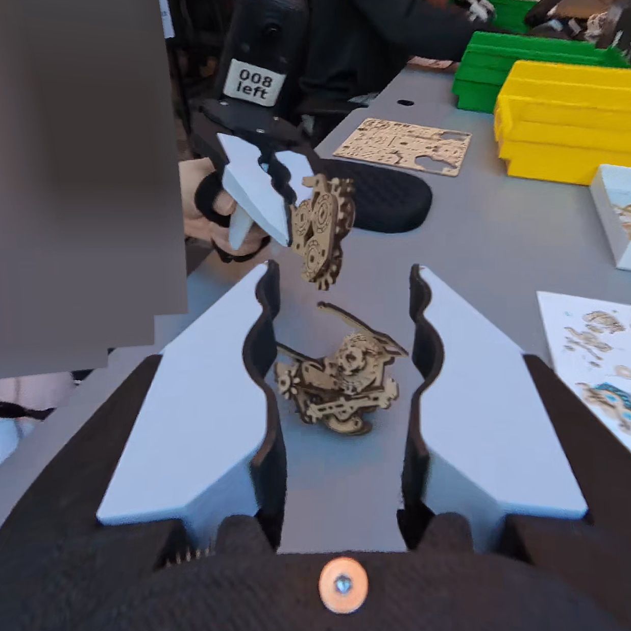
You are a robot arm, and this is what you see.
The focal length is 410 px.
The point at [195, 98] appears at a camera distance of 287.7 centimetres.
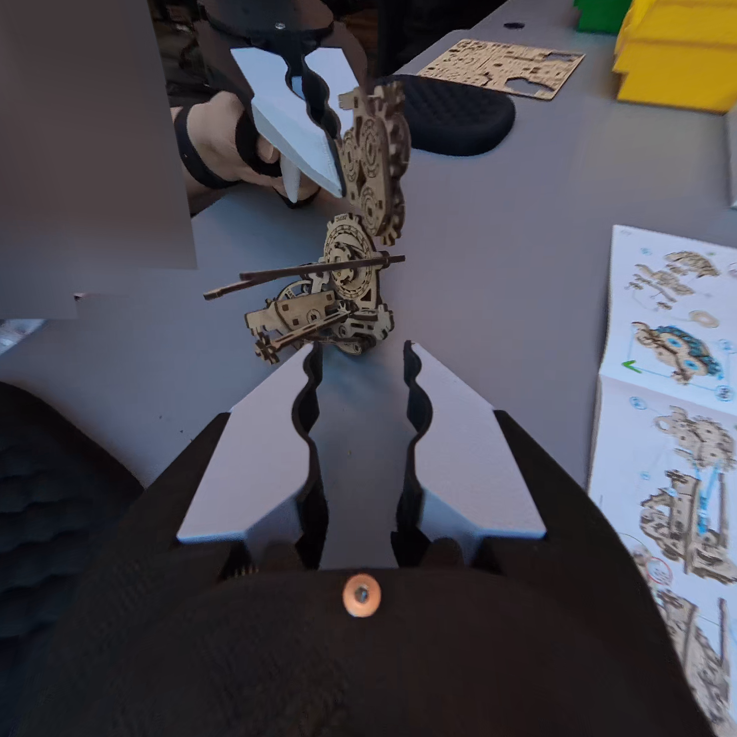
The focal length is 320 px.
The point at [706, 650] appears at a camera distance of 12.2 centimetres.
